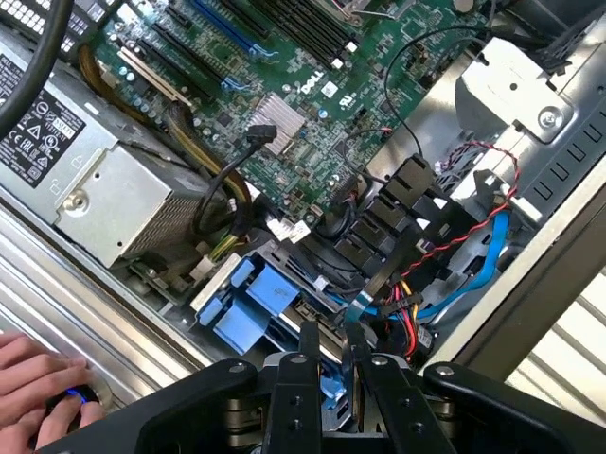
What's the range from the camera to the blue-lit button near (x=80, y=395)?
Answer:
37.5 centimetres
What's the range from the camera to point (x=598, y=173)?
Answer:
21.6 centimetres
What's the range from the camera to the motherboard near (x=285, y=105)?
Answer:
35.5 centimetres
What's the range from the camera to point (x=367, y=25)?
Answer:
36.3 centimetres
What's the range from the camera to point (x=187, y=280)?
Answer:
25.3 centimetres
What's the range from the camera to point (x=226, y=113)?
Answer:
36.6 centimetres
